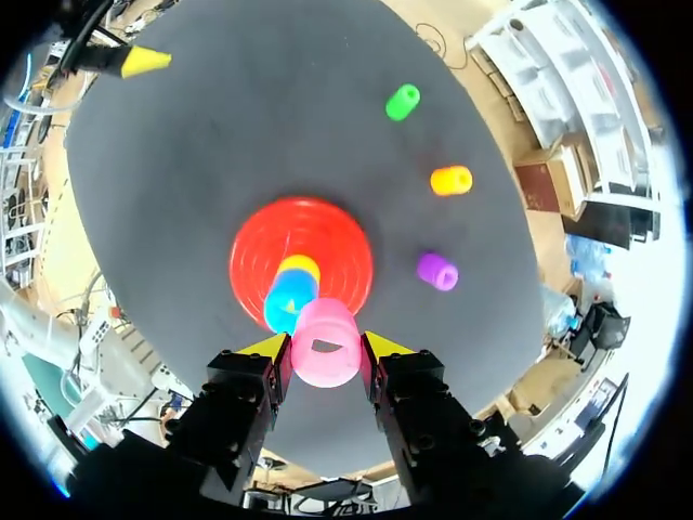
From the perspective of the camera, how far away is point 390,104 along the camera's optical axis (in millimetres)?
225

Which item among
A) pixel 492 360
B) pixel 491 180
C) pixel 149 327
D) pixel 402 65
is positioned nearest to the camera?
pixel 402 65

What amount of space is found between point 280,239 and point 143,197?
232 mm

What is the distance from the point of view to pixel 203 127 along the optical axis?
0.231 meters

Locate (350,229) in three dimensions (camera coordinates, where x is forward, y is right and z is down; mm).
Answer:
(250, 18, -26)

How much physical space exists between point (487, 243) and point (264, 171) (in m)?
0.319

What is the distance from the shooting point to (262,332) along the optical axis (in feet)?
0.965

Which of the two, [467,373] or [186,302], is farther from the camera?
[467,373]

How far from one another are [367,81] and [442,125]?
0.113m

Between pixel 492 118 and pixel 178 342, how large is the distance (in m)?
1.637

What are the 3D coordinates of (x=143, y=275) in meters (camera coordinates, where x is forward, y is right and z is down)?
(0.267, -0.300, 0.036)

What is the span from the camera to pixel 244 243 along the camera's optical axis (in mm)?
248

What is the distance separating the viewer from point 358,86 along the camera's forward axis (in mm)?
231

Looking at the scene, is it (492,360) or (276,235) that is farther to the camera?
(492,360)

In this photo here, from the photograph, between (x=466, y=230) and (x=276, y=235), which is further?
(x=466, y=230)

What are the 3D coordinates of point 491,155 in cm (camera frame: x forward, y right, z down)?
(25.4, 22.9, -14.2)

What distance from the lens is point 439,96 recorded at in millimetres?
235

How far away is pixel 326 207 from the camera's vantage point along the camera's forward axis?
0.244 meters

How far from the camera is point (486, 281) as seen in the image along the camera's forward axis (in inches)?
11.59

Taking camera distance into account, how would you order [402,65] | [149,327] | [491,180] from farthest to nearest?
[149,327], [491,180], [402,65]

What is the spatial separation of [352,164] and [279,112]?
0.366ft

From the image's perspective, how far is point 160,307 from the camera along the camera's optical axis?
280 millimetres

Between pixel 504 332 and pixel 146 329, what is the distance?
647 millimetres
